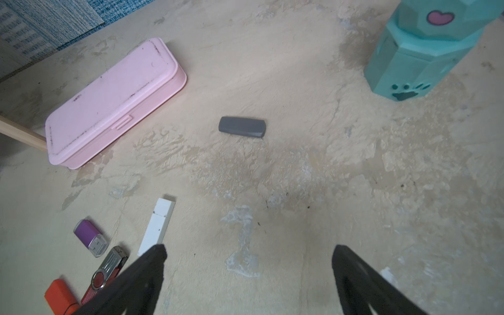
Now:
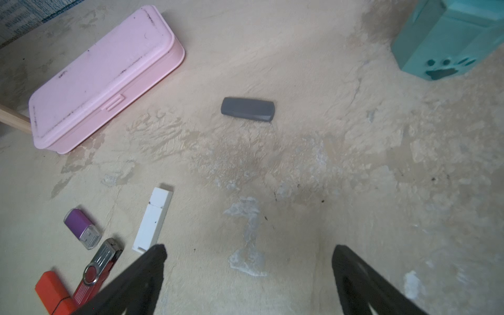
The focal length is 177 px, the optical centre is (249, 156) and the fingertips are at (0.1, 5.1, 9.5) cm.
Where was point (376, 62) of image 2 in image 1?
[352, 85]
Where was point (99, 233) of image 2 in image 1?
[106, 242]
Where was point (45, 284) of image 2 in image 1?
[54, 292]
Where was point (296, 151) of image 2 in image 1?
[284, 163]
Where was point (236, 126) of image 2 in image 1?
[232, 142]
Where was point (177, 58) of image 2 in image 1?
[180, 82]
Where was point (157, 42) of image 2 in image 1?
[163, 70]
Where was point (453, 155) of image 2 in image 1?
[418, 165]
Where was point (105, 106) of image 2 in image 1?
[115, 126]
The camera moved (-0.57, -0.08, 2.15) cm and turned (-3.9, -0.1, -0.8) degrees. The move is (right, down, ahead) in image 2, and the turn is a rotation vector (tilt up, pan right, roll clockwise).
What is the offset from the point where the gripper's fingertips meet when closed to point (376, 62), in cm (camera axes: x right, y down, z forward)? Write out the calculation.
Same point in image 1: (352, 85)
Lens distortion: small
Without the rotation = (352, 85) rotated by (3.9, 0.1, 0.8) degrees = (357, 72)
Shift in x = 357 − 376 = -19 px
Pixels from centre = 357 − 249 = 108 px
Depth = (focal length × move right − pixels from centre × move ahead) ÷ shift = (177 × (-0.57) − 108 × 2.15) ÷ (-19) = (-100.89 − 232.2) ÷ (-19) = -333.09 ÷ (-19) = 17.5 cm
Right of the camera ≈ 12.7 cm
Down from the camera ≈ -8.6 cm
From the fingertips = (right, down, depth) − fingertips = (12.7, -8.6, 17.5) − (0.1, 5.1, 9.5) = (12.6, -13.7, 8.0) cm
Between the fingers? no
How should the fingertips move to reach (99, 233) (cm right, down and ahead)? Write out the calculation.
Same point in image 1: (106, 242)
Lens distortion: small
Without the rotation = (106, 242) rotated by (3.9, 0.1, 0.8) degrees = (110, 226)
Shift in x = 110 − 99 = 11 px
Pixels from centre = 110 − 249 = -139 px
Depth = (focal length × move right − pixels from centre × move ahead) ÷ shift = (177 × (-0.57) − (-139) × 2.15) ÷ 11 = (-100.89 − (-298.85)) ÷ 11 = 197.96 ÷ 11 = 18.0 cm
Right of the camera ≈ -15.2 cm
Down from the camera ≈ 7.4 cm
From the fingertips = (right, down, depth) − fingertips = (-15.2, 7.4, 18.0) − (0.1, 5.1, 9.5) = (-15.3, 2.3, 8.5) cm
Between the fingers? no
